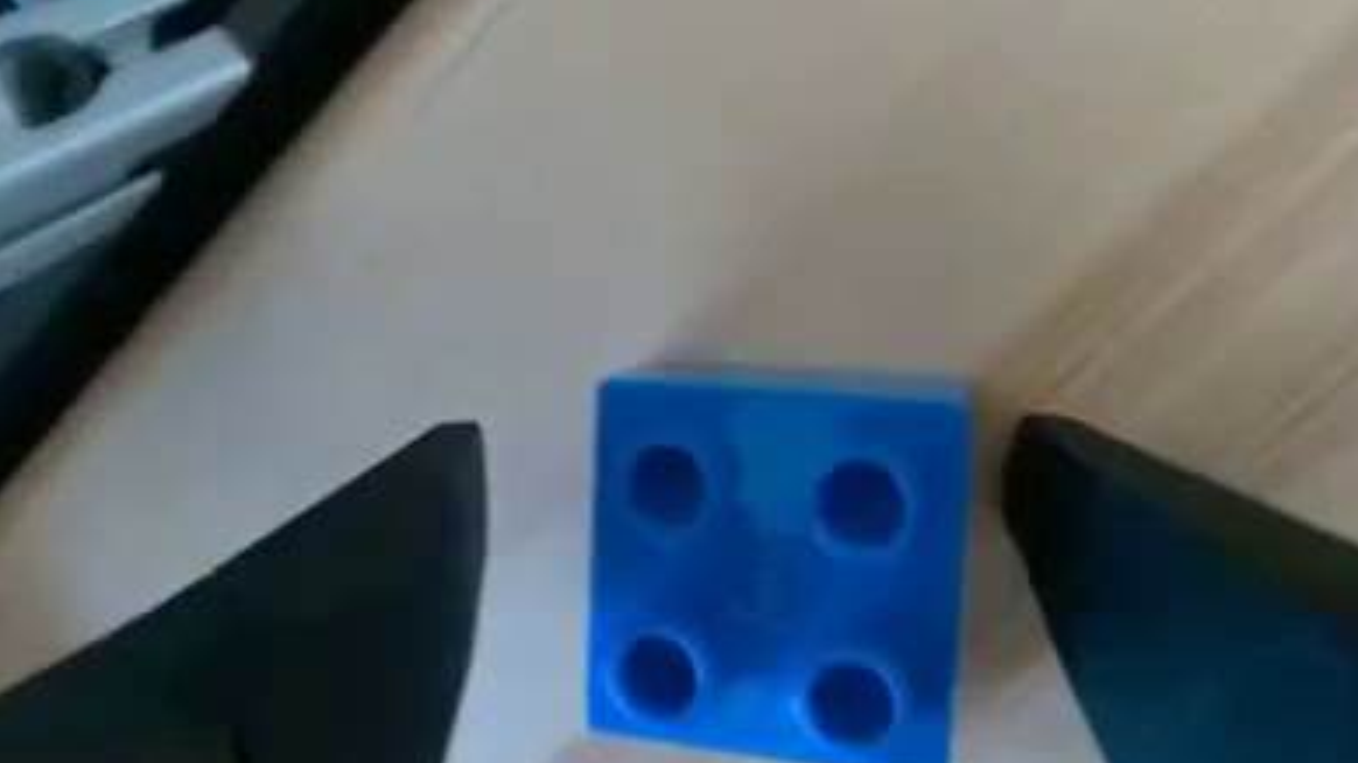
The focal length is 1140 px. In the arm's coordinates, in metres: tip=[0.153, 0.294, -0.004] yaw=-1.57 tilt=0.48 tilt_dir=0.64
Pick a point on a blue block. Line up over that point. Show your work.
Blue block: at (778, 477)
Where the gripper would land: (766, 478)
Offset right in the image ~ 0.004 m
Offset up in the image ~ 0.002 m
Image right, in the arm's axes = (cos(yaw), sin(yaw)) = (cos(-1.57), sin(-1.57)) = (0.001, -1.000)
Image up, in the arm's axes = (-sin(yaw), cos(yaw)) = (1.000, 0.001)
Move = offset right * image right + offset up * image up = 0.004 * (0.001, -1.000) + 0.002 * (1.000, 0.001) = (0.002, -0.004) m
Target = tip + move = (0.153, 0.294) + (0.002, -0.004) = (0.155, 0.290) m
Distance to move = sqrt(0.002**2 + (-0.004)**2) = 0.004 m
Lined up before the move (within 0.02 m)? 0.004 < 0.02, so yes
